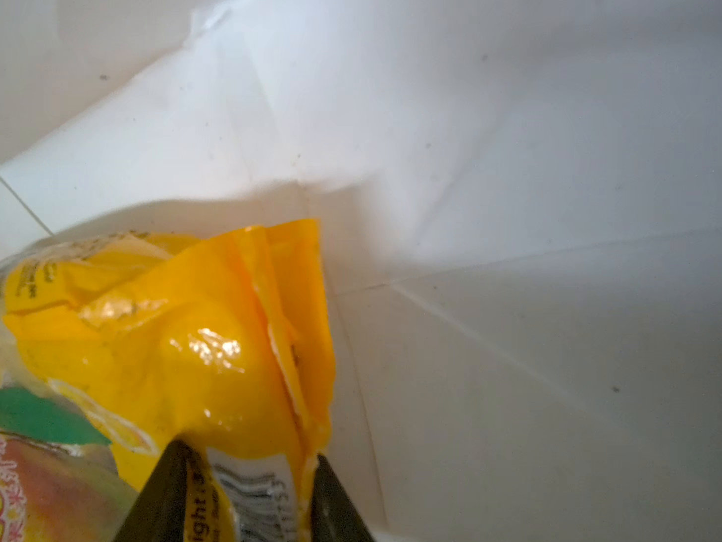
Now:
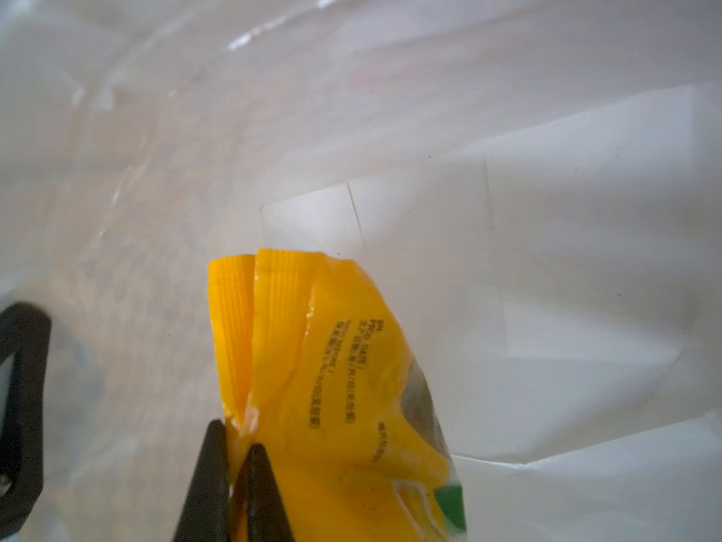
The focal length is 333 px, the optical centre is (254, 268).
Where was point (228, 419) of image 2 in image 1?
moved
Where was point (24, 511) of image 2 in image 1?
moved
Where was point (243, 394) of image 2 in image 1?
moved
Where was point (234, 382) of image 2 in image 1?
moved
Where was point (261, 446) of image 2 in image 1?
moved
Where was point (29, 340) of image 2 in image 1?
moved
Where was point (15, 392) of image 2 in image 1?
moved
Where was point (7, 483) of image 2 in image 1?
out of view
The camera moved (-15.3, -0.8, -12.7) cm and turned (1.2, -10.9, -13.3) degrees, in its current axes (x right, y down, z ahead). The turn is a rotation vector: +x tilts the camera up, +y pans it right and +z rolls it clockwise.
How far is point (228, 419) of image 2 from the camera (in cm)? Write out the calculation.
Match in image 1: it moved, so can't triangulate
Estimated depth ≈ 9.3 cm
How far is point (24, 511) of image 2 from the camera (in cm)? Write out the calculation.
Match in image 1: it moved, so can't triangulate
Estimated depth ≈ 13.2 cm
